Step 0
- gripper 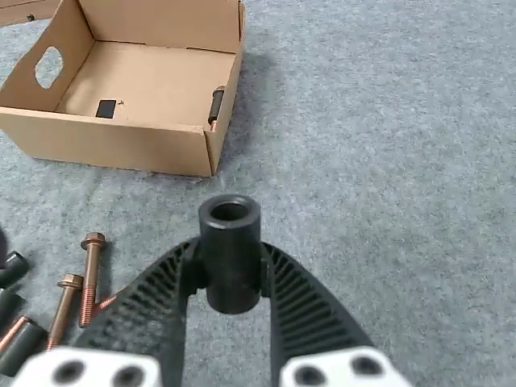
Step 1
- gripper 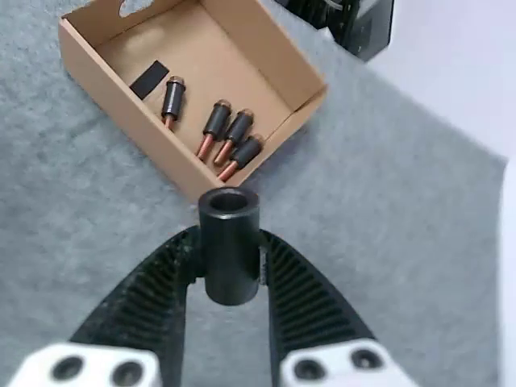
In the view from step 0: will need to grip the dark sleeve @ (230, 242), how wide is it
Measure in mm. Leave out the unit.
20
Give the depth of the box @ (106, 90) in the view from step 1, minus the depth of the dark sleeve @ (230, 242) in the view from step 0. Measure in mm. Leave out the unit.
198
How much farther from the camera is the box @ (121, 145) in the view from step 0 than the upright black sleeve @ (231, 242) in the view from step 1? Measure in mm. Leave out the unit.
196
